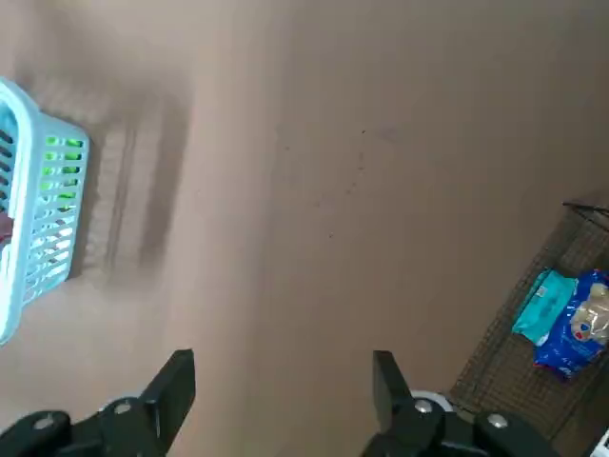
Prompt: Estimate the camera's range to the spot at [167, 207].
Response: around 58.1 cm

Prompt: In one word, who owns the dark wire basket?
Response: Unknown

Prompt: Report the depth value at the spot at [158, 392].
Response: around 11.0 cm

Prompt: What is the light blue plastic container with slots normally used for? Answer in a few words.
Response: Holding and carrying items

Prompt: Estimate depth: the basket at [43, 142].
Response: around 40.4 cm

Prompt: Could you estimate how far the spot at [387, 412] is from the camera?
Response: around 11.4 cm

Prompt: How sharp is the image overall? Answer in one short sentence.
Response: It looks somewhat soft and slightly blurry.

